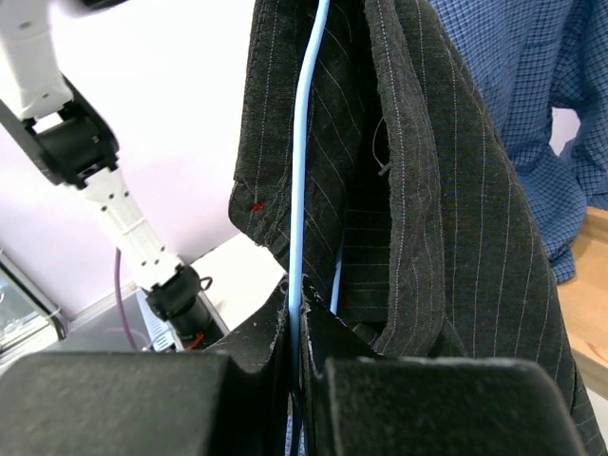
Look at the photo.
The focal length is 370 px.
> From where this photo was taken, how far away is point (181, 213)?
91.8 cm
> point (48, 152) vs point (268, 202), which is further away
point (48, 152)
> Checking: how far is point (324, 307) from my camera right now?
10.9 cm
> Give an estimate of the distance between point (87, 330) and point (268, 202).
83.1 cm
